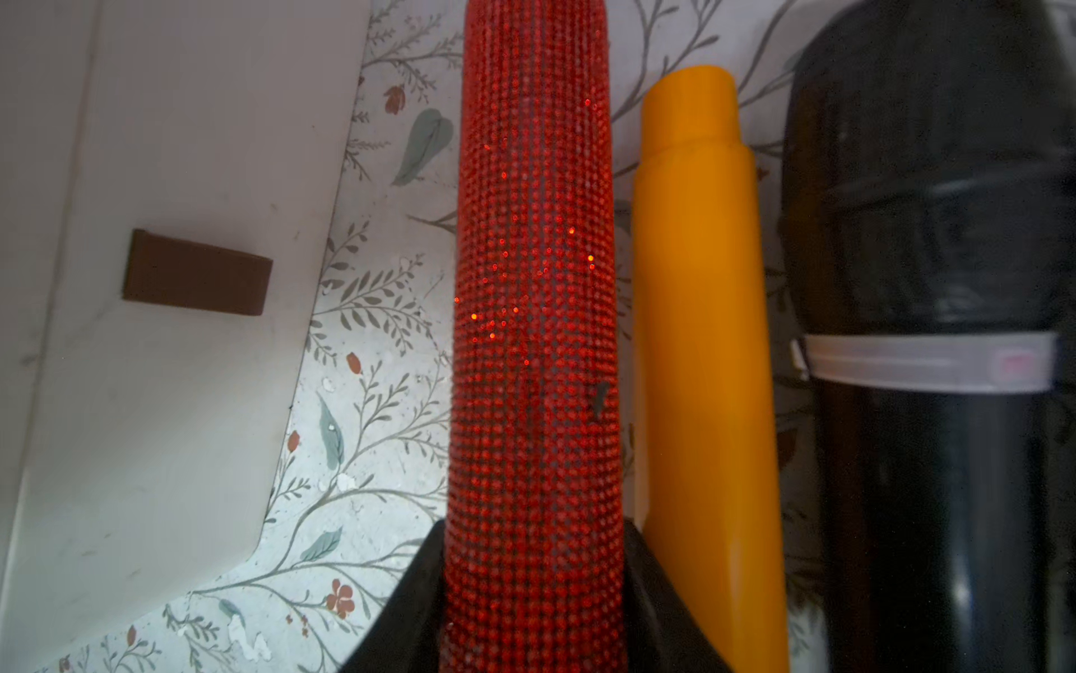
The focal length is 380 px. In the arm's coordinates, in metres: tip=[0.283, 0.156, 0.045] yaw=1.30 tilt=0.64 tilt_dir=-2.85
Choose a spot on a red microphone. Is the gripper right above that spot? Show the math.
Red microphone: at (532, 263)
Spot straight below the gripper: (536, 544)
Error right in the image ≈ 0.009 m
Error up in the image ≈ 0.062 m
Image right, in the arm's axes = (cos(yaw), sin(yaw)) = (cos(1.30), sin(1.30)) = (0.267, 0.964)
Image up, in the arm's axes = (-sin(yaw), cos(yaw)) = (-0.964, 0.267)
Move = error right · image right + error up · image up = 0.009 · (0.267, 0.964) + 0.062 · (-0.964, 0.267) = (-0.057, 0.025) m
Target = tip + move = (0.283, 0.156) + (-0.057, 0.025) = (0.226, 0.181) m
Distance to move = √((-0.057)² + 0.025²) = 0.062 m
Lined up (within 0.02 m)? 0.062 ≥ 0.02, so no
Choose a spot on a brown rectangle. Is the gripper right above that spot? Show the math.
Brown rectangle: at (196, 272)
Spot straight below the gripper: (536, 544)
Error right in the image ≈ -0.115 m
Error up in the image ≈ 0.070 m
Image right, in the arm's axes = (cos(yaw), sin(yaw)) = (cos(1.30), sin(1.30)) = (0.267, 0.964)
Image up, in the arm's axes = (-sin(yaw), cos(yaw)) = (-0.964, 0.267)
Move = error right · image right + error up · image up = -0.115 · (0.267, 0.964) + 0.070 · (-0.964, 0.267) = (-0.098, -0.092) m
Target = tip + move = (0.283, 0.156) + (-0.098, -0.092) = (0.185, 0.064) m
Distance to move = √((-0.098)² + (-0.092)²) = 0.134 m
Lined up (within 0.02 m)? 0.134 ≥ 0.02, so no
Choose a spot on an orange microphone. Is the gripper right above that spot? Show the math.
Orange microphone: at (699, 350)
Spot straight below the gripper: (536, 544)
Error right in the image ≈ 0.039 m
Error up in the image ≈ 0.046 m
Image right, in the arm's axes = (cos(yaw), sin(yaw)) = (cos(1.30), sin(1.30)) = (0.267, 0.964)
Image up, in the arm's axes = (-sin(yaw), cos(yaw)) = (-0.964, 0.267)
Move = error right · image right + error up · image up = 0.039 · (0.267, 0.964) + 0.046 · (-0.964, 0.267) = (-0.034, 0.050) m
Target = tip + move = (0.283, 0.156) + (-0.034, 0.050) = (0.249, 0.206) m
Distance to move = √((-0.034)² + 0.050²) = 0.060 m
Lined up (within 0.02 m)? 0.060 ≥ 0.02, so no
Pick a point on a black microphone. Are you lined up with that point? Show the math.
Black microphone: at (931, 466)
Spot straight below the gripper: (536, 544)
Error right in the image ≈ 0.078 m
Error up in the image ≈ 0.026 m
Image right, in the arm's axes = (cos(yaw), sin(yaw)) = (cos(1.30), sin(1.30)) = (0.267, 0.964)
Image up, in the arm's axes = (-sin(yaw), cos(yaw)) = (-0.964, 0.267)
Move = error right · image right + error up · image up = 0.078 · (0.267, 0.964) + 0.026 · (-0.964, 0.267) = (-0.004, 0.082) m
Target = tip + move = (0.283, 0.156) + (-0.004, 0.082) = (0.279, 0.238) m
Distance to move = √((-0.004)² + 0.082²) = 0.082 m
Lined up (within 0.02 m)? 0.082 ≥ 0.02, so no
